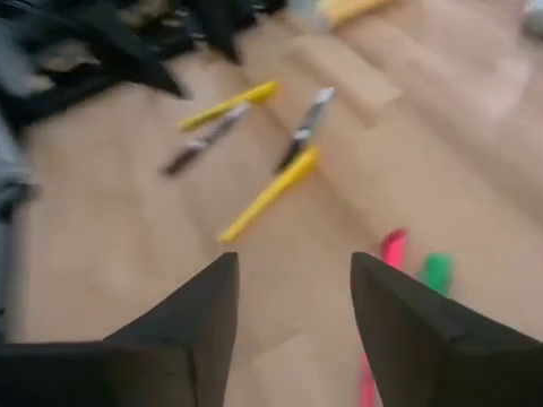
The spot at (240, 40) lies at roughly 57cm from the camera.
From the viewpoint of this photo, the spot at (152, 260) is 35cm away.
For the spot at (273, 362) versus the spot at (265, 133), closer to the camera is the spot at (273, 362).
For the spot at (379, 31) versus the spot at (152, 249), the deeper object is the spot at (379, 31).
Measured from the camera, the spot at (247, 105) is 46cm away.
